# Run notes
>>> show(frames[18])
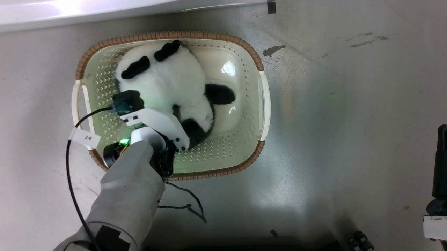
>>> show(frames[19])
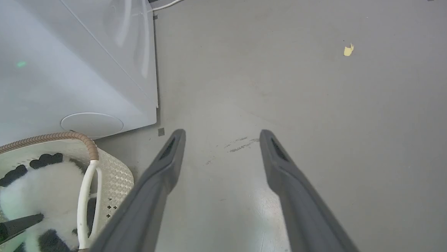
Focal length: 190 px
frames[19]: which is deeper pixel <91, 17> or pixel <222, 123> pixel <222, 123>
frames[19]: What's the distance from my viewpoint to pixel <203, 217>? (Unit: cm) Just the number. 36.6
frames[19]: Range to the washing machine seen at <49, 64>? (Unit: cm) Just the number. 22.7
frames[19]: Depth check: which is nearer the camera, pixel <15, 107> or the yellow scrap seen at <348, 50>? pixel <15, 107>
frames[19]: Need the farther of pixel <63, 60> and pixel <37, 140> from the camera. pixel <37, 140>
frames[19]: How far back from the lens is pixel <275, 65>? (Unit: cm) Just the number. 48.4
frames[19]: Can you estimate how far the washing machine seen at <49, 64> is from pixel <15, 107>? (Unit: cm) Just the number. 13.1
